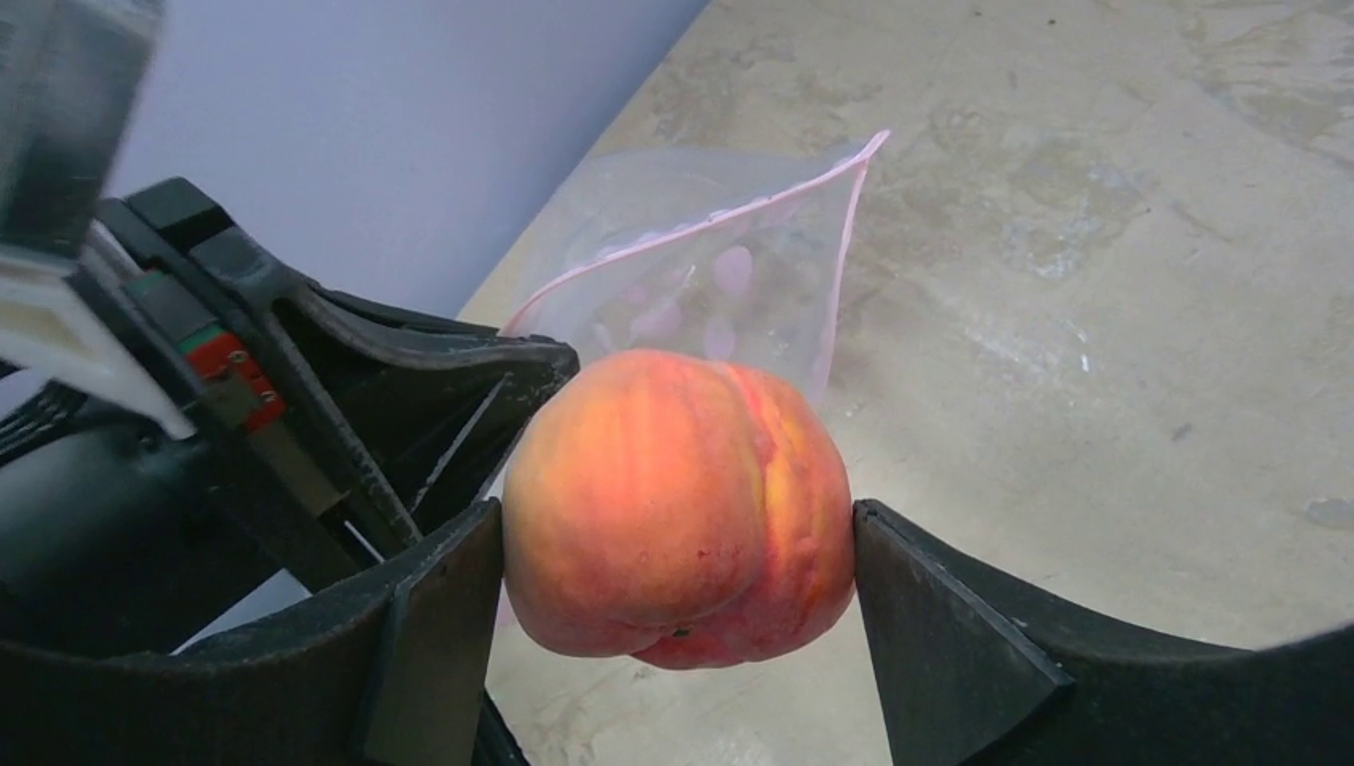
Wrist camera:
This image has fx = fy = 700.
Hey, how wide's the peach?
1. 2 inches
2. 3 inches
2

